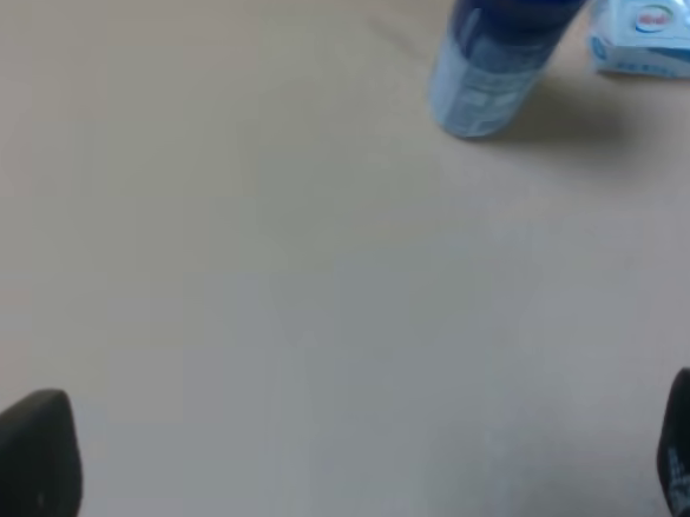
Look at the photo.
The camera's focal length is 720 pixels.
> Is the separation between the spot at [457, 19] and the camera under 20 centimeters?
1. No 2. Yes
1
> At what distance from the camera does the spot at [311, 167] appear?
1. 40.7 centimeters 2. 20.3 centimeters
1
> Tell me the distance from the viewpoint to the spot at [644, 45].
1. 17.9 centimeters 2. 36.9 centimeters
2
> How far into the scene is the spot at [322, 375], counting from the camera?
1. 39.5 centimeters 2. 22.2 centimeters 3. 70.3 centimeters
1
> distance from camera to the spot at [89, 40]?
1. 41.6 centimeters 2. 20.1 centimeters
1
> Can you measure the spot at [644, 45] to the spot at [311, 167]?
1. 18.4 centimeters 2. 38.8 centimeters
1
